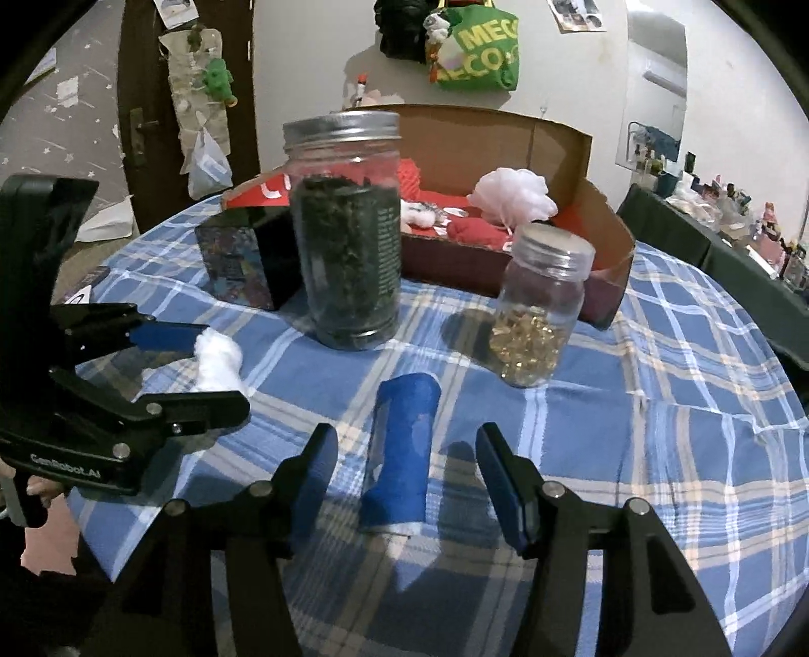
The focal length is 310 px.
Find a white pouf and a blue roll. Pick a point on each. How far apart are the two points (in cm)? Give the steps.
White pouf: pixel (513, 195), depth ≈ 27.9 cm
Blue roll: pixel (403, 458), depth ≈ 11.4 cm
Offset in the image plane ≈ 23.2 cm
Depth offset = 27.9 - 11.4 = 16.5 cm
Total distance = √(offset in the image plane² + depth offset²) = √(23.2² + 16.5²) = 28.5 cm
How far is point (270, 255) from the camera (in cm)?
18.2
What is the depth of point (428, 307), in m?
0.205
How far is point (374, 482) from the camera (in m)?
0.110
